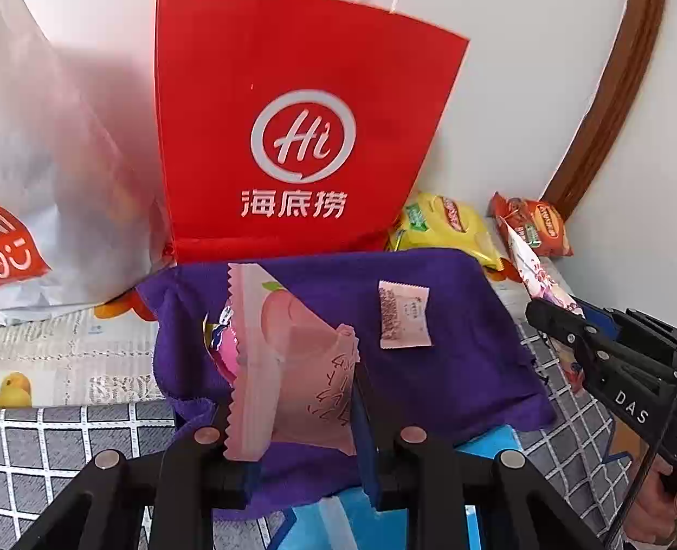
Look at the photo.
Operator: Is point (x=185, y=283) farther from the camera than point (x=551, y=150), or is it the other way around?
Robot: Point (x=551, y=150)
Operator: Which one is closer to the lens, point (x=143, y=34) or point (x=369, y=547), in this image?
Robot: Point (x=369, y=547)
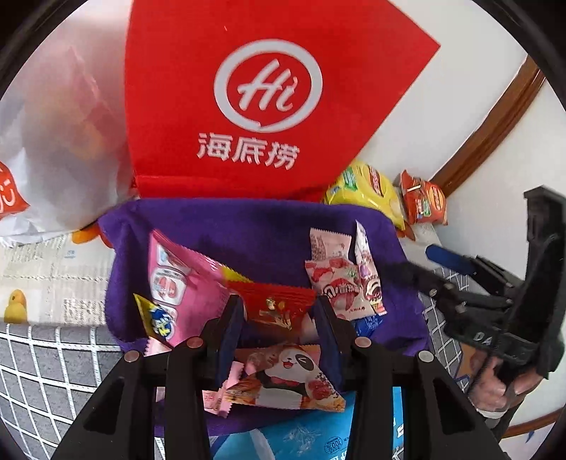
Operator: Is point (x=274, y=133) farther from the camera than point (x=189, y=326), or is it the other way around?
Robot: Point (x=274, y=133)
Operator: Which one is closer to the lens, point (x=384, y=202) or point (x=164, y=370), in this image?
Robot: Point (x=164, y=370)
